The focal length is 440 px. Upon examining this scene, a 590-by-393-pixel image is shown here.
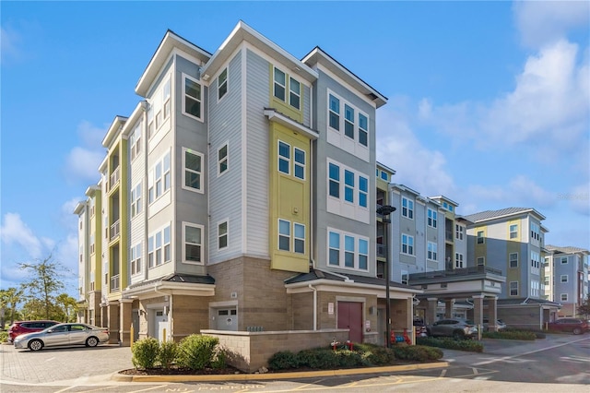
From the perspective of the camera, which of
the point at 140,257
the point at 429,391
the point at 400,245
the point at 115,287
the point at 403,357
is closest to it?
the point at 429,391

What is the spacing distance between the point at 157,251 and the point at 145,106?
8.40 meters

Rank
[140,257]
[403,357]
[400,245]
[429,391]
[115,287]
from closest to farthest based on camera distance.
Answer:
[429,391], [403,357], [140,257], [115,287], [400,245]

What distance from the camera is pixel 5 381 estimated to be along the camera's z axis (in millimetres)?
13758

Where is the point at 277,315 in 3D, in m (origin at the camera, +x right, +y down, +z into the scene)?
(-0.78, 5.14, 19.14)

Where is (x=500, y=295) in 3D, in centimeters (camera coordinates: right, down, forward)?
(2503, 1209, 5378)

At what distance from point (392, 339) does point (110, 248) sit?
2055 centimetres

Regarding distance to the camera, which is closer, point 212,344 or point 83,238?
point 212,344

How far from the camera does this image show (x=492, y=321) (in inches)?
1484

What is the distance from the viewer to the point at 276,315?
19094mm

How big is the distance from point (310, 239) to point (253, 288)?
421 cm

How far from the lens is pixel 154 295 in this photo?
21.0 m

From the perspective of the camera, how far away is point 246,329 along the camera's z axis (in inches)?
698

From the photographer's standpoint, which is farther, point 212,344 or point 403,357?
point 403,357

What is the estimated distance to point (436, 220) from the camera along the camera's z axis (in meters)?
46.4

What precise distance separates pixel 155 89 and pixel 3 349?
16973 millimetres

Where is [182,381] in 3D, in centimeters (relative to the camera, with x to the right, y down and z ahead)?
(-337, 551, 1314)

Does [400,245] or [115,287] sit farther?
[400,245]

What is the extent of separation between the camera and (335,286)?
19422mm

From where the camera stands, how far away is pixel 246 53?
19641 mm

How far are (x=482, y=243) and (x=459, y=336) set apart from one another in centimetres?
2796

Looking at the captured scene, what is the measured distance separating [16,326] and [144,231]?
461 inches

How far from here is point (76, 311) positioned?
41.9 metres
